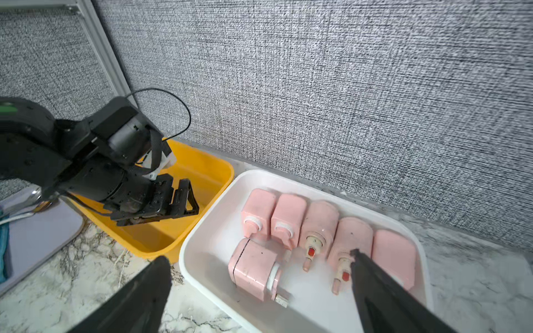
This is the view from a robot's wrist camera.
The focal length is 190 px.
Q1. How far is it from the fingertips to the white tray at column 319, row 311?
[A] 11.1 inches [B] 19.5 inches
A1. A

Q2. If I'm the end effector, what's the offset to the pink pencil sharpener at column 254, row 268 from my fingertips?
[A] 0.4 inches left, then 6.5 inches down, then 4.6 inches forward [B] 0.4 inches left, then 6.5 inches up, then 4.6 inches forward
A2. A

